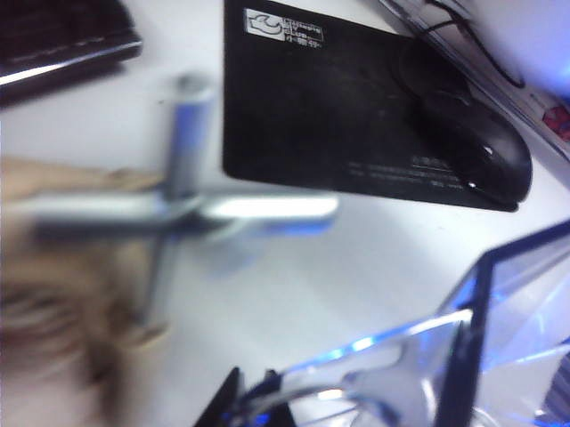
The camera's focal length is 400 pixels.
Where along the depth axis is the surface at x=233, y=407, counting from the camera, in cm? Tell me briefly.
The z-distance from the camera to the surface at x=233, y=407 is 8.4 cm.
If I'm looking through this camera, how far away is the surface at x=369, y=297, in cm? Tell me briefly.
From where the picture was taken, the surface at x=369, y=297 is about 25.2 cm away.
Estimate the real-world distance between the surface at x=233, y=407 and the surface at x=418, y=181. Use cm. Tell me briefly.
The Euclidean distance from the surface at x=233, y=407 to the surface at x=418, y=181 measures 26.9 cm.
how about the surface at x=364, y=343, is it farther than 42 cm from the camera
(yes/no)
no
